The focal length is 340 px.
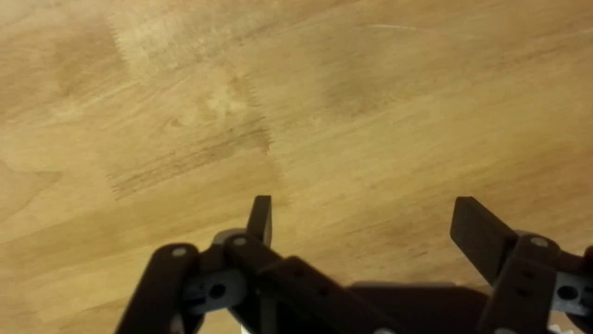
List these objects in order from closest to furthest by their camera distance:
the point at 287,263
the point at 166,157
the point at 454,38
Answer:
1. the point at 287,263
2. the point at 454,38
3. the point at 166,157

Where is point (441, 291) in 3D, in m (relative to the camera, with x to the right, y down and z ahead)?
(0.040, 0.034, 0.094)

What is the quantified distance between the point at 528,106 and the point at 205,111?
0.234 m

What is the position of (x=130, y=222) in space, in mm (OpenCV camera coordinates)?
(-135, 44, 276)

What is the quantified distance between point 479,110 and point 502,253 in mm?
152

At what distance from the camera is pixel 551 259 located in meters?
0.105

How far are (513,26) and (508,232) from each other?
0.175 m

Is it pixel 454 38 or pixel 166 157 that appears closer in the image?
pixel 454 38

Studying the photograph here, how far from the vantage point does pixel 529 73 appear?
0.780 ft

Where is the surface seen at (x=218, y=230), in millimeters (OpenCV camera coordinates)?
(-64, 50, 273)

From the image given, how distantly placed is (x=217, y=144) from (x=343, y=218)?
11.3cm

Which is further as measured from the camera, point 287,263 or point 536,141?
point 536,141

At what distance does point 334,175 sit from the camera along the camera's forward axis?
259mm

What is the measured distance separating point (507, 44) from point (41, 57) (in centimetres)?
33.7

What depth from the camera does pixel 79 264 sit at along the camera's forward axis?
285 mm

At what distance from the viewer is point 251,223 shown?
12.9 cm

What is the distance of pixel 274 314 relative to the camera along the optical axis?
3.88 inches

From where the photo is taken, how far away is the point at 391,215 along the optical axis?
0.861ft

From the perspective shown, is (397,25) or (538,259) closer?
(538,259)

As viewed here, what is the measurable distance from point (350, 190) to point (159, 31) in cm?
18.2

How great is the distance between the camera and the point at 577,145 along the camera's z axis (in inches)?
9.65

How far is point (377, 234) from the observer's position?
26.6 centimetres

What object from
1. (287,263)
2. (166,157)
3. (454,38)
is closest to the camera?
(287,263)
